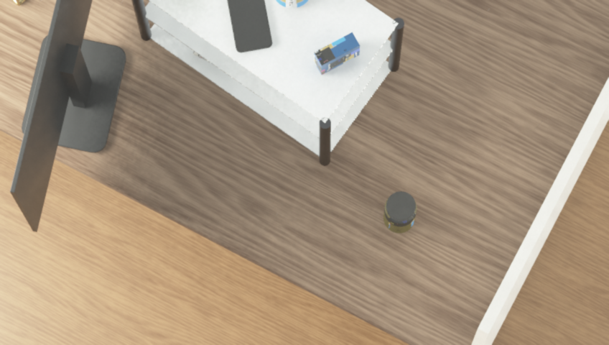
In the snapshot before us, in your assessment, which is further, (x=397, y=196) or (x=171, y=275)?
(x=171, y=275)

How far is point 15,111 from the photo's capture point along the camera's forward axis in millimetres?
4977

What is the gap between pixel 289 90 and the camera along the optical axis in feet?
15.28

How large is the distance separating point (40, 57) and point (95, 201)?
859 millimetres

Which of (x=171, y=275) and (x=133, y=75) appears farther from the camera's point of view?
(x=171, y=275)

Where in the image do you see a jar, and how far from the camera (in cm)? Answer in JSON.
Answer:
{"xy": [400, 212], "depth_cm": 480.2}

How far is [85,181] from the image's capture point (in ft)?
19.05

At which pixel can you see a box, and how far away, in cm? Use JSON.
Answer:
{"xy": [337, 53], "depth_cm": 460.0}

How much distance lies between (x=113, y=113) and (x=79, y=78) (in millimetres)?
185

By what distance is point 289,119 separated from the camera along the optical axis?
4964 mm

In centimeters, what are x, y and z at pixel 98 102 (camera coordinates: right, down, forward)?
(-40.3, -13.7, 496.9)

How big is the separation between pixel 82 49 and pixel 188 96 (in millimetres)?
229

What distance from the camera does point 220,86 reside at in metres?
4.98

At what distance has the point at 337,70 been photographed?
466.5 centimetres

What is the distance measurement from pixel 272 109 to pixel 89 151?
0.37 meters

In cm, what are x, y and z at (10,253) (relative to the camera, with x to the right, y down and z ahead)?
(-67.0, 18.4, 577.2)

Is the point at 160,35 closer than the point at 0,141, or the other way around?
the point at 160,35

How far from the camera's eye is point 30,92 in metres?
4.97

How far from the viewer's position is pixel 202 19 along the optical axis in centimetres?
468.7
